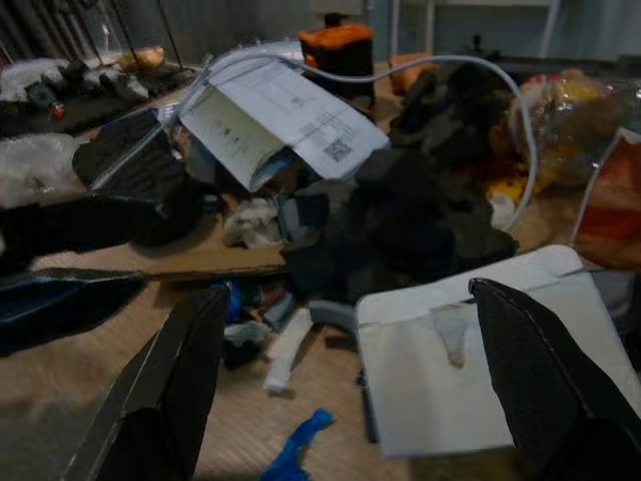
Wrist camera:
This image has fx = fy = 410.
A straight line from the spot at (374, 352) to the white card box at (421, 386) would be 2 cm long.
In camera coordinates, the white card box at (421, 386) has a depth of 14 cm.
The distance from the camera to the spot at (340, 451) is 19 cm.
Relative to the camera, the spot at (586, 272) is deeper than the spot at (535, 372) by 6 cm.
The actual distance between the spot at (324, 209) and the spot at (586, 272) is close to 14 cm.
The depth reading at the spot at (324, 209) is 24 cm.
